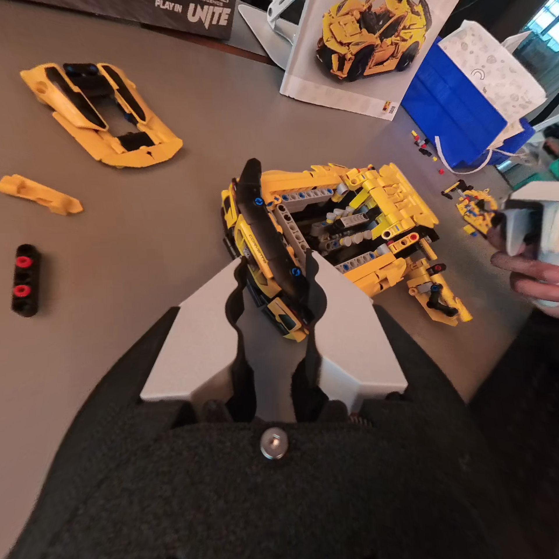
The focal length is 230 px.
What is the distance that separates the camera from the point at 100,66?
186 millimetres

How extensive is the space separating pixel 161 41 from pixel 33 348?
339mm

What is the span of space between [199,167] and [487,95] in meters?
0.65

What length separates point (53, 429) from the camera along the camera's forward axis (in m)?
0.11

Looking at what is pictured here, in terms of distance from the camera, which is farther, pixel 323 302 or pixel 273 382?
pixel 273 382

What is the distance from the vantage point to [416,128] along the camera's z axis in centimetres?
50.8

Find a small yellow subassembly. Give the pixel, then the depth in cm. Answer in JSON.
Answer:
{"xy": [475, 212], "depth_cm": 41.9}

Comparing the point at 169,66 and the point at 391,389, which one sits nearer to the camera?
the point at 391,389

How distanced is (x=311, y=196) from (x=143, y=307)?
0.14 meters

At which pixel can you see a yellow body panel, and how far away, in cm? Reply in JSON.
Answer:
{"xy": [97, 117], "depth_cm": 17.4}

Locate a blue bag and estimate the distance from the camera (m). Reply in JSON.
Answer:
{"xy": [460, 115], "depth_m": 0.454}

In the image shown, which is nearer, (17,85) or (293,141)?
(17,85)

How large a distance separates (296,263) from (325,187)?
83 millimetres

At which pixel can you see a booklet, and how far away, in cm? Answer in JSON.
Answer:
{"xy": [357, 54], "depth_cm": 32.8}

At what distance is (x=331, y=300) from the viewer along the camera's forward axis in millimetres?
97

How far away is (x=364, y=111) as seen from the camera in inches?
16.35

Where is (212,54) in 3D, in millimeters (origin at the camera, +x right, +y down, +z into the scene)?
(-86, -287, 298)

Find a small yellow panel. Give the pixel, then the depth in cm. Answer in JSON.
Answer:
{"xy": [38, 194], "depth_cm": 14.2}

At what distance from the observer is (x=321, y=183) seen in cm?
18.3

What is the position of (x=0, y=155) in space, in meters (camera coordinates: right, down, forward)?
(-0.177, -0.079, 0.149)

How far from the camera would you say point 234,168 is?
230mm

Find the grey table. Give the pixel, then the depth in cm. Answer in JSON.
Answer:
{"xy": [181, 230], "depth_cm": 17.9}

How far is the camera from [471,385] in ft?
0.78
